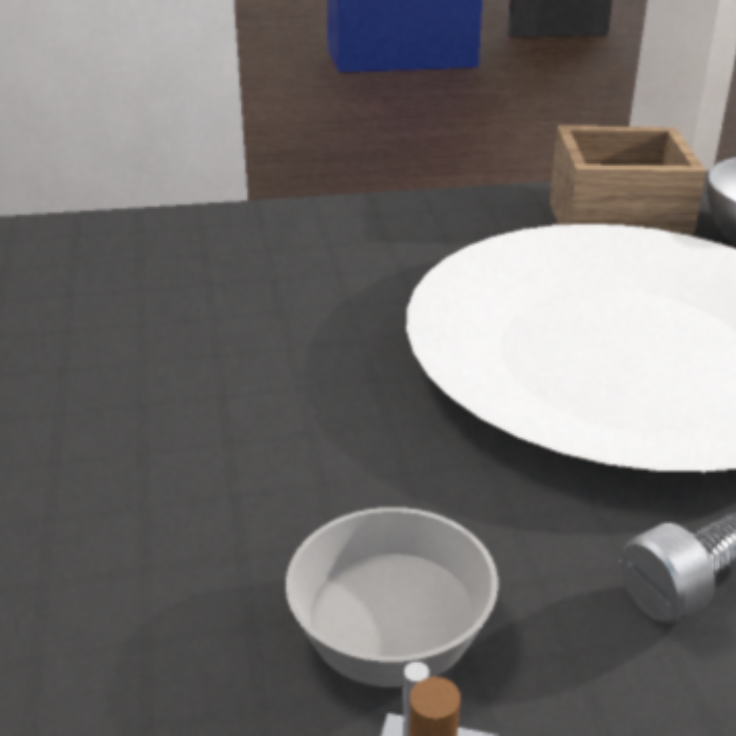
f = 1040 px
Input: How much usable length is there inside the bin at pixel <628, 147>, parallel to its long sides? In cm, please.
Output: 7.3 cm
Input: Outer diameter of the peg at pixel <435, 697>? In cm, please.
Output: 1.5 cm
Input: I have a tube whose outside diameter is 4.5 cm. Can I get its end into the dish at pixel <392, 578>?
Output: Yes
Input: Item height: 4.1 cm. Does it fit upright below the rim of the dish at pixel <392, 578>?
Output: No
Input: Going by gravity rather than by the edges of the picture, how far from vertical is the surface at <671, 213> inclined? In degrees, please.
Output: 0°
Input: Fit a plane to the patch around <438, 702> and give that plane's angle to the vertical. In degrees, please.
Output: 90°
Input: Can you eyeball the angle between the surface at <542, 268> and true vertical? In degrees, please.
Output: 69°
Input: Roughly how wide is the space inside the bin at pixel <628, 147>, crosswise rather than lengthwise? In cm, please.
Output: 6.5 cm
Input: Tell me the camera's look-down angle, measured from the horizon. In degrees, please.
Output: 34°
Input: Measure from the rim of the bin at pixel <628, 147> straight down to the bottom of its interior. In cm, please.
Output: 5.2 cm
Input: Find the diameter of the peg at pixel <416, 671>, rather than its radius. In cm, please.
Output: 0.8 cm
